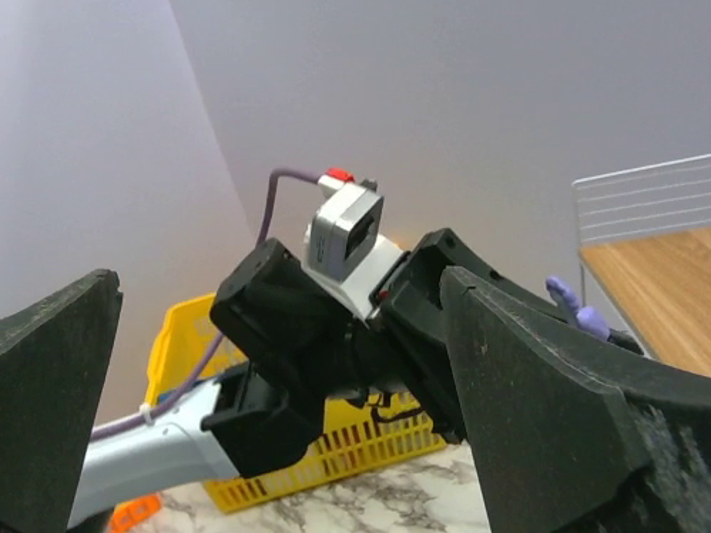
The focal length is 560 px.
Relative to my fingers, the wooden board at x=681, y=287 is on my right.
